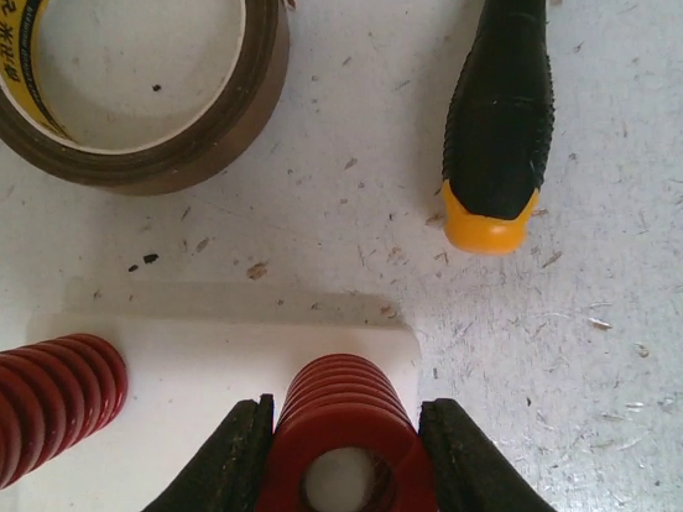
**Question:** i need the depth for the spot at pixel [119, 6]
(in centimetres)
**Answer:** 16.3 cm.

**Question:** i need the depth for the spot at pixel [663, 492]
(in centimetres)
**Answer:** 14.7 cm.

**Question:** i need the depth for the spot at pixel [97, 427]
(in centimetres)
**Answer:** 13.1 cm.

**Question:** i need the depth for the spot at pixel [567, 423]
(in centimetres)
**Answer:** 14.9 cm.

